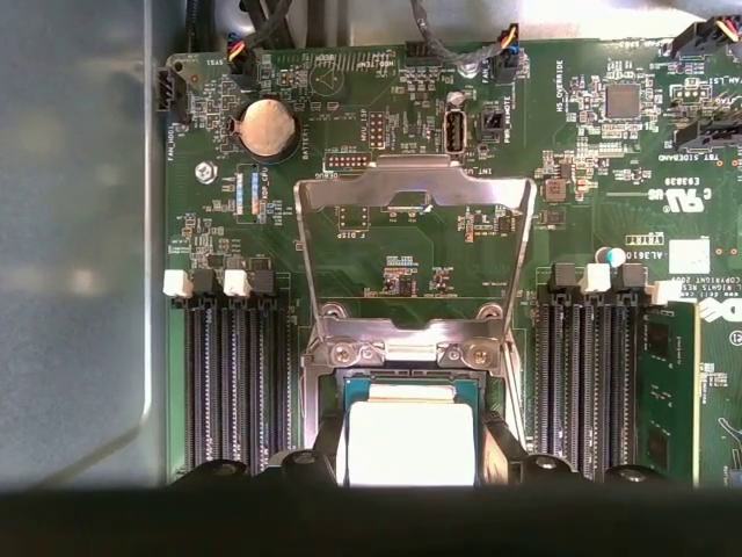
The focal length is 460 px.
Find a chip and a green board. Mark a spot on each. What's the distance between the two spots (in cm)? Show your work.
Chip: at (622, 98), depth ≈ 15.5 cm
Green board: at (650, 200), depth ≈ 15.5 cm
Gap in the image plane ≈ 3.6 cm
Depth gap = 15.5 - 15.5 = 0.0 cm
Straight-line distance = √(gap in the image plane² + depth gap²) = √(3.6² + 0.0²) = 3.6 cm
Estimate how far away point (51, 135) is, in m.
0.116
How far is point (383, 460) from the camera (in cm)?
18.0
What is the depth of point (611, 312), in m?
0.152
